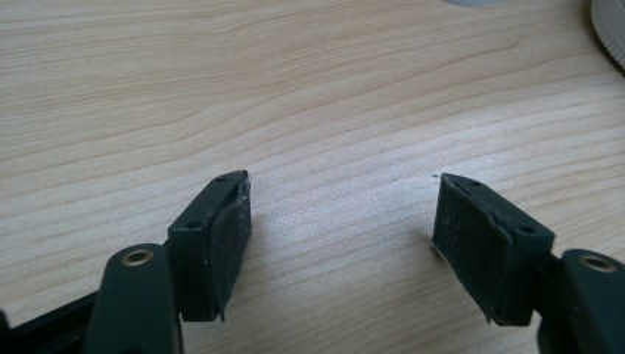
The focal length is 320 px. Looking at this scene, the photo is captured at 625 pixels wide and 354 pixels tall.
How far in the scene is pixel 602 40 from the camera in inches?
6.20

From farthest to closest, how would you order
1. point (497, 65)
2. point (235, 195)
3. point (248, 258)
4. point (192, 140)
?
point (497, 65) → point (192, 140) → point (248, 258) → point (235, 195)

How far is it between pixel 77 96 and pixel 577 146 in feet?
0.689

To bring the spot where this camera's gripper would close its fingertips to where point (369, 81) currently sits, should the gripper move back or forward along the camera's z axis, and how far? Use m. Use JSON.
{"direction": "forward", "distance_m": 0.032}

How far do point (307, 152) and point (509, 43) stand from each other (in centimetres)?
12.2

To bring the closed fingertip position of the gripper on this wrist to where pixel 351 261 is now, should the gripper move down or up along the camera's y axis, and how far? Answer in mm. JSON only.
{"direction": "down", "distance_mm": 20}

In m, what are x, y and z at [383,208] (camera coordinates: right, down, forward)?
(0.025, 0.011, 0.114)

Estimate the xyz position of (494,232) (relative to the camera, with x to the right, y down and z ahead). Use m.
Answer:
(0.039, 0.012, 0.069)

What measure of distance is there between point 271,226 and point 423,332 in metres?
0.057

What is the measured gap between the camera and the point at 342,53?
0.505ft

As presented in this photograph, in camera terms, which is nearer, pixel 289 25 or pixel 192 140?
pixel 192 140

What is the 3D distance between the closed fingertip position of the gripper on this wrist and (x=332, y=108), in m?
0.043

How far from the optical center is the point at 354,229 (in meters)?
0.110

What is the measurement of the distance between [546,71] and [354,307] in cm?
14.4

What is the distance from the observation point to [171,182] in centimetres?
11.7

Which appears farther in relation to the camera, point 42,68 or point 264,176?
point 42,68

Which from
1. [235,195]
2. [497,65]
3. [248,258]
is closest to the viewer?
[235,195]

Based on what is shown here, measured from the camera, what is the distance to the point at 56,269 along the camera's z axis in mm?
100

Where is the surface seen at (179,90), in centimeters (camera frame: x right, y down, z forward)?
(-5.8, -3.8, 14.0)

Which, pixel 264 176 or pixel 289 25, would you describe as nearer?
pixel 264 176

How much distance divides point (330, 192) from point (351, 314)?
0.136 ft

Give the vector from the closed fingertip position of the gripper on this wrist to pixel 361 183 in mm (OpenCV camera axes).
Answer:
(9, -5, 5)

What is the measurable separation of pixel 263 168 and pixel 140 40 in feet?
0.321

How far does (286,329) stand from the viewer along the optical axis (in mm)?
93

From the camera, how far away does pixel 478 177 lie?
12.1 centimetres

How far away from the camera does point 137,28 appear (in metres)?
0.160

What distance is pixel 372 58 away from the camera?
0.153 m
